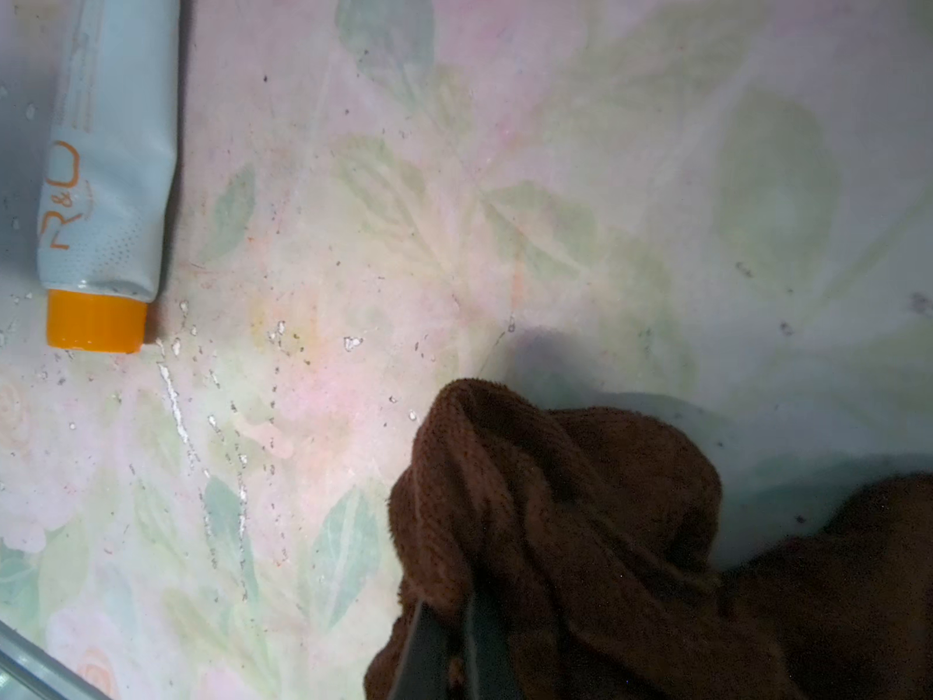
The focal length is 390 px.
Give me the width of the orange cap, please. Tell me briefly. Answer: Just about 0.8 inches.
Which sits closer to the camera, the orange cap or the brown cloth, in this frame? Tell me briefly. Answer: Should be the brown cloth.
depth of the tube
Tell me briefly. Answer: Roughly 5.8 inches from the viewpoint.
